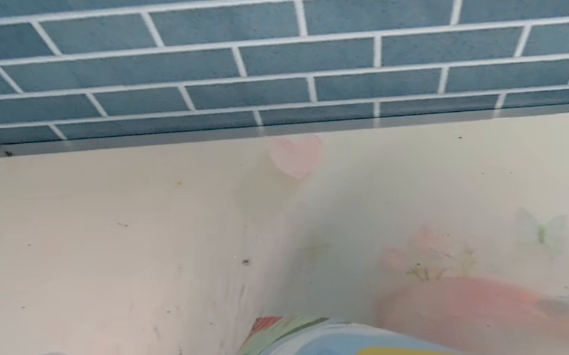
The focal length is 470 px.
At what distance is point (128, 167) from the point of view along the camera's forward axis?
1.603 feet

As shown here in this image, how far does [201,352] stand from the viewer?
0.384 metres

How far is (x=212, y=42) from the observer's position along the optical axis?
421 mm

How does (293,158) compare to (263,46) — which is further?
(293,158)

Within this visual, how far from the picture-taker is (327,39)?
41.0cm

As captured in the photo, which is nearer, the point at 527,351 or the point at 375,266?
the point at 527,351

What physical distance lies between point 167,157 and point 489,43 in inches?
12.66

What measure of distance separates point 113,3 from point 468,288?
0.356m

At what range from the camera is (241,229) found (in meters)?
0.432

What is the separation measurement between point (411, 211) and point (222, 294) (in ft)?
0.584

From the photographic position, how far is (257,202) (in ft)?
1.451

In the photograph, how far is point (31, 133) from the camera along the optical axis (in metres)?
0.544

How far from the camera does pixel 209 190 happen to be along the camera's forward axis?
45.8 cm

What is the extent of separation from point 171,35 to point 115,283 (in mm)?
208

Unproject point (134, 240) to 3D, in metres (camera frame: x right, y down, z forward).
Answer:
(-0.135, 0.056, 0.447)

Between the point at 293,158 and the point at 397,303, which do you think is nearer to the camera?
the point at 397,303

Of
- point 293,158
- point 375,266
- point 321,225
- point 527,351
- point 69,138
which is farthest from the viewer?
point 69,138

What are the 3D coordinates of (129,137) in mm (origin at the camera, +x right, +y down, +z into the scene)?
(-163, -38, 525)

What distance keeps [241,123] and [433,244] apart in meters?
0.238

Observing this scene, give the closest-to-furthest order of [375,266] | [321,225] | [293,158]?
1. [375,266]
2. [321,225]
3. [293,158]

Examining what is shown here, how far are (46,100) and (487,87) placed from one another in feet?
1.430

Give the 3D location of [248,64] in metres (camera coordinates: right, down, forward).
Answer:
(-0.030, -0.094, 0.440)

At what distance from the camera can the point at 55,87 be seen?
47.9 cm
